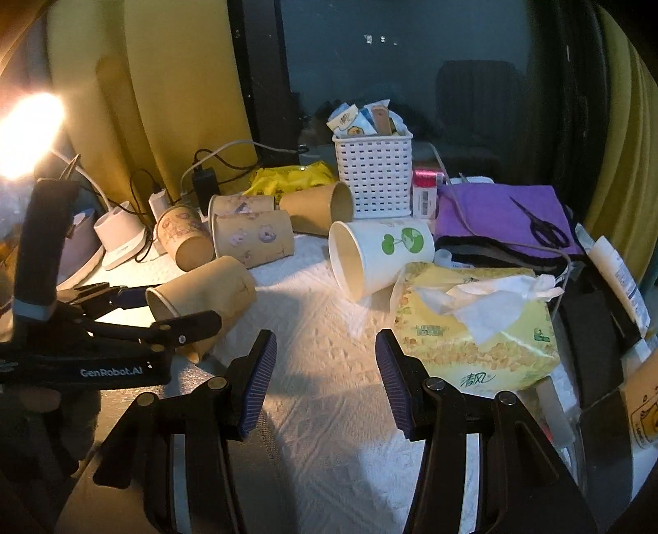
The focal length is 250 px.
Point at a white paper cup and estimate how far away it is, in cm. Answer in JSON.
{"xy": [369, 253], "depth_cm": 19.0}
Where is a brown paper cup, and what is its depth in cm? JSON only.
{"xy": [313, 208], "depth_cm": 28.1}
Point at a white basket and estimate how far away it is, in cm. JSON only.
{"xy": [375, 165], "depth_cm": 29.1}
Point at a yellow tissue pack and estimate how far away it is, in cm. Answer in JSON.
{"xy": [522, 353], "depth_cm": 11.2}
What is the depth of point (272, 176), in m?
0.34
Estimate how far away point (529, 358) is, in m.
0.11
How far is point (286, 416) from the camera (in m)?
0.15
